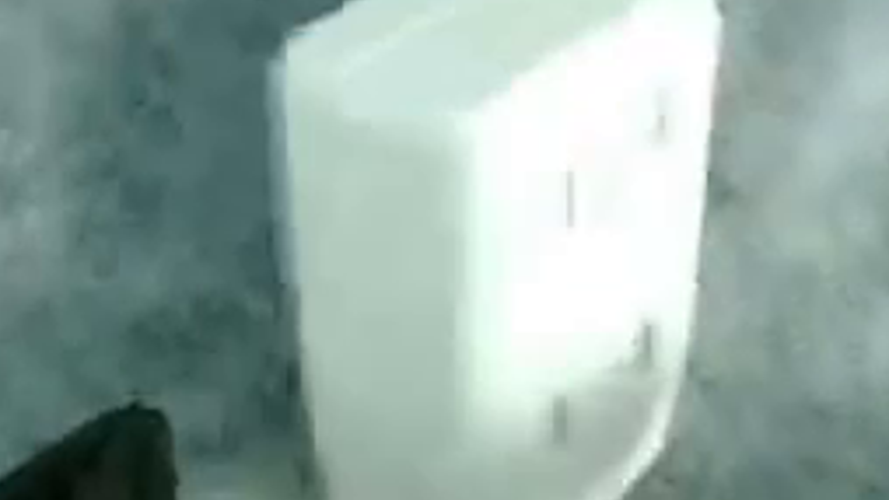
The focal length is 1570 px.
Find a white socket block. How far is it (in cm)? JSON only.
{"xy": [491, 120], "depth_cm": 9.6}
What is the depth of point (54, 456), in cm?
11.2
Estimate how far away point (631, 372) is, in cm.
11.9
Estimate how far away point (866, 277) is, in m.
0.159
